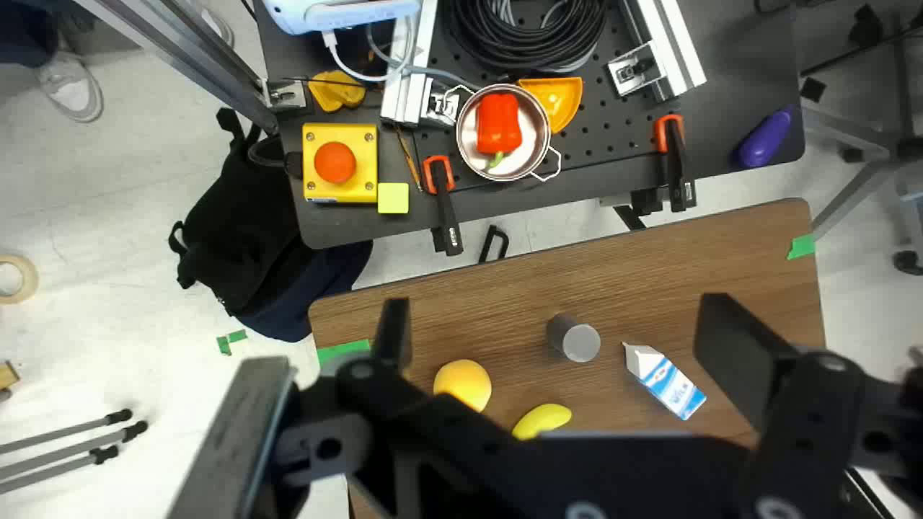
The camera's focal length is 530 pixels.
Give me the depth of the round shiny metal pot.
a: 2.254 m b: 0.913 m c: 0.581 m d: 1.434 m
c
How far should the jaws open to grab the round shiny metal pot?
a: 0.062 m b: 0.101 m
b
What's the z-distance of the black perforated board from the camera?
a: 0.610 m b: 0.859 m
a
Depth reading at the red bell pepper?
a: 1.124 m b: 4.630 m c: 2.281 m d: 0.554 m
d
